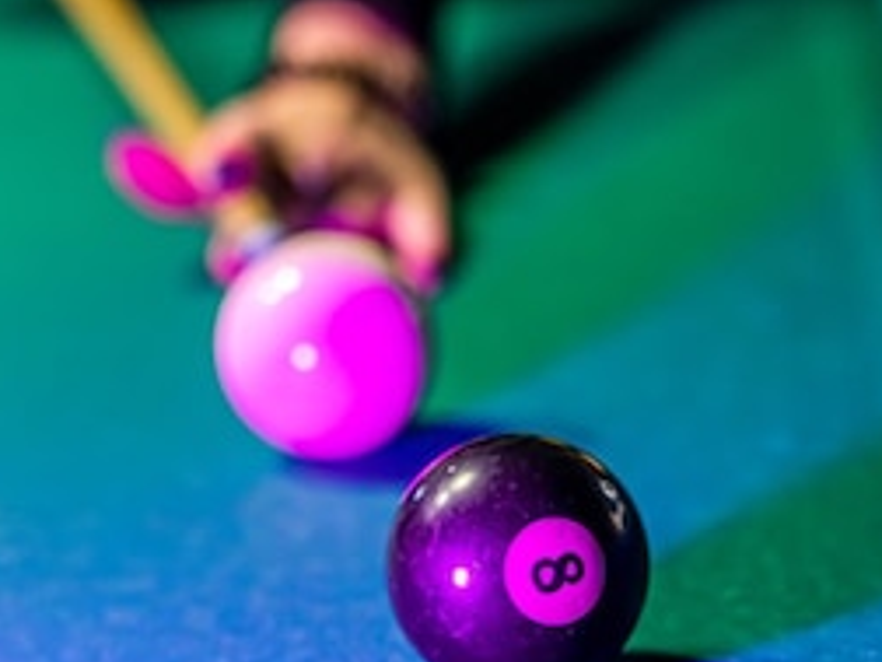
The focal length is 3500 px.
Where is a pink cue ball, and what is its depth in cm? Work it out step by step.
Location: (320, 348)
Edges: (295, 236), (348, 457)
Span in pixels = √((348 - 295)² + (457 - 236)²) = 227 px
Physical span ≈ 5.7 cm
Depth = focal length × physical span / span in pixels = 3500 × 5.7 / 227 = 87.9 cm
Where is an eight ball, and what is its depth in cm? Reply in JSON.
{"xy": [516, 565], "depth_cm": 73.8}
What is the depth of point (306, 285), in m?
0.88
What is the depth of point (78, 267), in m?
1.05
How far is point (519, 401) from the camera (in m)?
0.93
